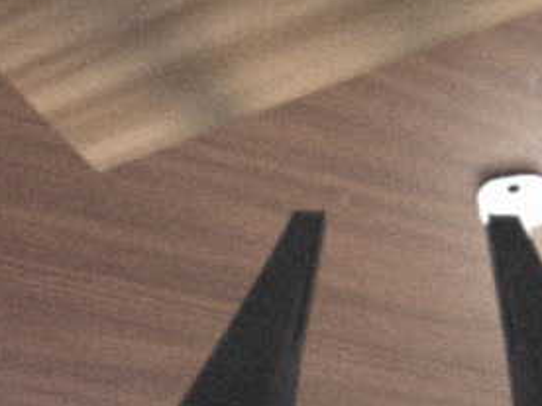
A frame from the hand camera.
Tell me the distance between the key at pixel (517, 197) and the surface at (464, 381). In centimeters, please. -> 9.9 centimeters or so.
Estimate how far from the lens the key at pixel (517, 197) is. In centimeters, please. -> It's 12.5 centimeters away.
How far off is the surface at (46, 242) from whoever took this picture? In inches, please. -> The camera is 7.1 inches from the surface at (46, 242).
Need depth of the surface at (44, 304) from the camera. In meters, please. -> Around 0.203 meters.
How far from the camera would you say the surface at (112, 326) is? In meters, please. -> Roughly 0.206 meters from the viewpoint.
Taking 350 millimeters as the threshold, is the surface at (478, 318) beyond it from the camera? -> No
